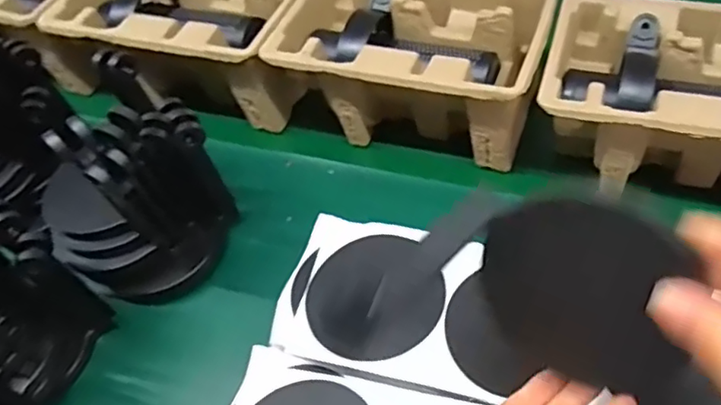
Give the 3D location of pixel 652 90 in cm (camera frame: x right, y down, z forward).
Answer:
(22.0, -8.5, 43.4)

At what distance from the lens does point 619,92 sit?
44.1cm

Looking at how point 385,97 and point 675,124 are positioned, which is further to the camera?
point 385,97

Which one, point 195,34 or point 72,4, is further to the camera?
point 72,4

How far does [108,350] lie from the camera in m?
0.504

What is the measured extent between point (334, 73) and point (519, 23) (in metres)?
0.173

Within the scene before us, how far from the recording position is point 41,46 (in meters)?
0.645

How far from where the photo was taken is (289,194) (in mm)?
561

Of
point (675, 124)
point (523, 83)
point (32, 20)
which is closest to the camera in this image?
point (675, 124)

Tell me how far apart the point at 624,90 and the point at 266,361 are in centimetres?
32.8

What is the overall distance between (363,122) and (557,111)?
7.53 inches

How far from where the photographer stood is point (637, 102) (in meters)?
0.438

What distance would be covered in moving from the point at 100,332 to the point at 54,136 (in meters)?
0.179

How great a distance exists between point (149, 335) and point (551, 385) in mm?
339

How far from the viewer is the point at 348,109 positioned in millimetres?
548

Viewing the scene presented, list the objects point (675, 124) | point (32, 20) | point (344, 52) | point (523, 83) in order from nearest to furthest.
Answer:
1. point (675, 124)
2. point (523, 83)
3. point (344, 52)
4. point (32, 20)

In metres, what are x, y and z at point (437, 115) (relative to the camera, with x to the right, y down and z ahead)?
(0.072, -0.080, 0.554)

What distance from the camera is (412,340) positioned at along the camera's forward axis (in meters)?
0.395

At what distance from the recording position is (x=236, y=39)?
1.872 ft

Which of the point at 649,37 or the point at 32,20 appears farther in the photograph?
the point at 32,20

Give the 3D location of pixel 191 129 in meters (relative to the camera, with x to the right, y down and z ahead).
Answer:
(-0.120, -0.053, 0.466)

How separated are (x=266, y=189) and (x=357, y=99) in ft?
0.379

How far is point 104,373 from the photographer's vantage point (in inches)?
19.68
